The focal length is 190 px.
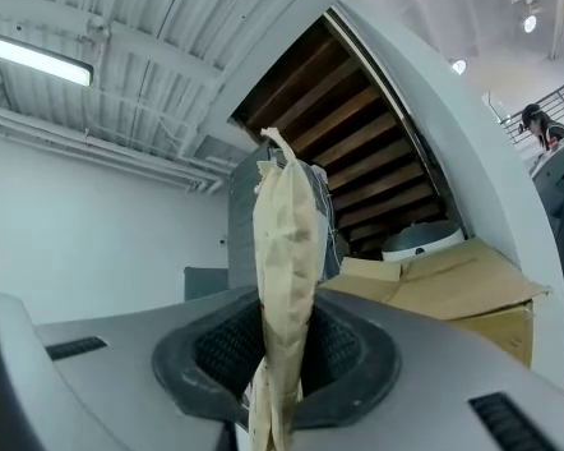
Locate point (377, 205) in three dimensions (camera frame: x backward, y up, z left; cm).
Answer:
(-206.5, 20.7, -108.5)

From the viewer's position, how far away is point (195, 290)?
217.1cm

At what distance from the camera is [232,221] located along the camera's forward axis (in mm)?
1250

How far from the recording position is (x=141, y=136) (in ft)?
6.256

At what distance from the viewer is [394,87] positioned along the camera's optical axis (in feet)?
4.223

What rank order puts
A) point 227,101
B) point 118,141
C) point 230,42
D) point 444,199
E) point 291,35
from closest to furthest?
point 291,35, point 230,42, point 227,101, point 444,199, point 118,141

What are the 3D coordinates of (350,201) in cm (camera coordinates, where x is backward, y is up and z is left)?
(-209.4, 25.9, -77.1)

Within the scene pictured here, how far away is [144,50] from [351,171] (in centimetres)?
213.7

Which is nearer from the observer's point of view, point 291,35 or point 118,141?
point 291,35

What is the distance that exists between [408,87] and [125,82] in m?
2.338

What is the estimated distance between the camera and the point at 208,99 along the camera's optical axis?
1.364 meters

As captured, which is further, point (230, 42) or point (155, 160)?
point (155, 160)

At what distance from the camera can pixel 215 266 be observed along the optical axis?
101.28 inches

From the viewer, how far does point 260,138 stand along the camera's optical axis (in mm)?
1883

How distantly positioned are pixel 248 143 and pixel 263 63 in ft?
3.190

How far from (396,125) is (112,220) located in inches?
121.04

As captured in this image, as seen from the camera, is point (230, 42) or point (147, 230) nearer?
point (230, 42)

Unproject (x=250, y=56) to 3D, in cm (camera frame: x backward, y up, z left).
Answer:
(-105.2, 120.7, 22.8)

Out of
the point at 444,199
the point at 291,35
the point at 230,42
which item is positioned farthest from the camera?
the point at 444,199

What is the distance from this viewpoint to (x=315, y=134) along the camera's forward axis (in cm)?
164.5

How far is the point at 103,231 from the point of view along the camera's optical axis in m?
1.736

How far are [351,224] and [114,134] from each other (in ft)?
10.582

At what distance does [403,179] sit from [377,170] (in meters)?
0.277
